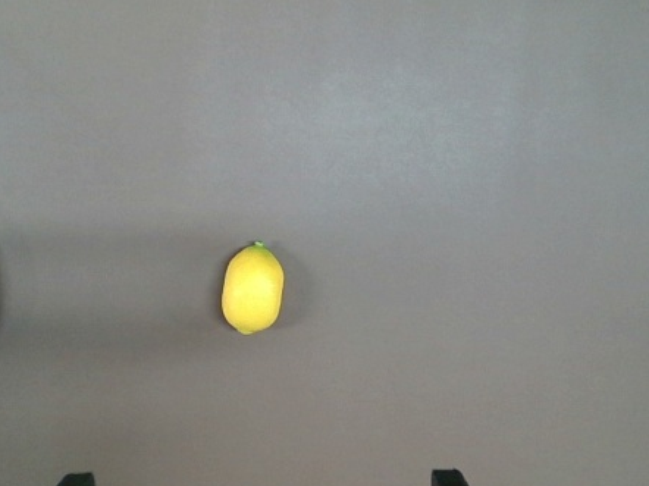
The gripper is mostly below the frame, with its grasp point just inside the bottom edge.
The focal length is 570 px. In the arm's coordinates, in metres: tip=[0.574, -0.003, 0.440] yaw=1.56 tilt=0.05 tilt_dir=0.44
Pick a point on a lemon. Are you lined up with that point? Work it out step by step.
Lemon: pixel (251, 292)
Spot straight below the gripper: (279, 268)
Error right in the image ≈ -0.027 m
Error up in the image ≈ -0.020 m
Image right, in the arm's axes = (cos(yaw), sin(yaw)) = (cos(1.56), sin(1.56)) = (0.011, 1.000)
Image up, in the arm's axes = (-sin(yaw), cos(yaw)) = (-1.000, 0.011)
Move = error right × image right + error up × image up = -0.027 × (0.011, 1.000) + (-0.020) × (-1.000, 0.011) = (0.020, -0.027) m
Target = tip + move = (0.574, -0.003) + (0.020, -0.027) = (0.594, -0.030) m
Length of the move = √(0.020² + (-0.027)²) = 0.034 m
Lined up (within 0.02 m)? 0.034 ≥ 0.02, so no
